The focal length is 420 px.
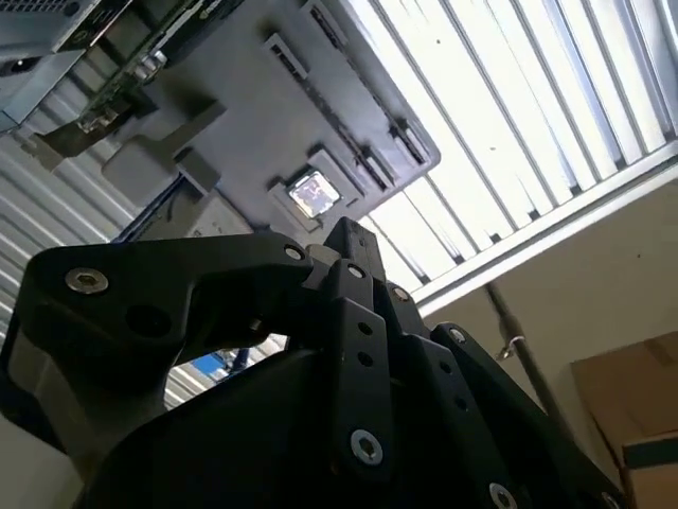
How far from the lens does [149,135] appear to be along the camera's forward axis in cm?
34.4

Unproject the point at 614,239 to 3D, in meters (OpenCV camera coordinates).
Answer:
(0.794, -0.042, 1.191)

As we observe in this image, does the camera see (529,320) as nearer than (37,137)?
No

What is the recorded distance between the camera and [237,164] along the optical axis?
0.354 metres

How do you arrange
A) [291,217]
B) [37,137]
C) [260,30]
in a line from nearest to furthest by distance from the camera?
[37,137] → [260,30] → [291,217]

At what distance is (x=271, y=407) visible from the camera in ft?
0.233

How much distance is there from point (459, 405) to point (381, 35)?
0.298 m

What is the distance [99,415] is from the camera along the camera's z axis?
6.3 centimetres

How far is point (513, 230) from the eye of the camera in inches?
15.50

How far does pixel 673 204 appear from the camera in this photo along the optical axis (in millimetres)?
1130

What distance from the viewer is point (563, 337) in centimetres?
139.5

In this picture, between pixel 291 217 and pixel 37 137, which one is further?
pixel 291 217

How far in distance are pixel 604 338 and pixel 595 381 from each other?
149 mm

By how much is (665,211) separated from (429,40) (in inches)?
46.30

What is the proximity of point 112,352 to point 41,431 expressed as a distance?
2.4cm

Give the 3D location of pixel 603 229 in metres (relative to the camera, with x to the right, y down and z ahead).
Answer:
(0.766, -0.070, 1.200)

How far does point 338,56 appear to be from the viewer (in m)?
0.309

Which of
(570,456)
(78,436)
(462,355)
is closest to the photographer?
(78,436)

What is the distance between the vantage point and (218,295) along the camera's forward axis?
94mm

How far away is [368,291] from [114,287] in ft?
0.203

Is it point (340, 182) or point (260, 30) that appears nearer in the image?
point (260, 30)

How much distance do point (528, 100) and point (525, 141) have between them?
3.4 centimetres

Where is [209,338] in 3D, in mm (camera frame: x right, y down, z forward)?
(-29, 19, 95)
